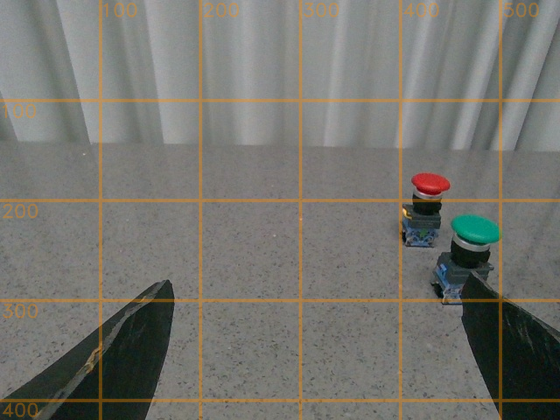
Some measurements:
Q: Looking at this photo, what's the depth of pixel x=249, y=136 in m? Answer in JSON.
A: {"result_m": 0.672}
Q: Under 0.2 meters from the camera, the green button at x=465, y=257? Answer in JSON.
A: {"result": false}
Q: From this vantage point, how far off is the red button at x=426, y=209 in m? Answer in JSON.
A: {"result_m": 0.365}
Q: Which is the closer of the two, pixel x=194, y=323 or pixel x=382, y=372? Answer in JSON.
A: {"result": "pixel x=382, y=372"}
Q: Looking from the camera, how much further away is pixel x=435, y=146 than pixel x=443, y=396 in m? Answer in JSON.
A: {"result_m": 0.462}
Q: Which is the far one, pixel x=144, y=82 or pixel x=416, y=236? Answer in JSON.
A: {"result": "pixel x=144, y=82"}
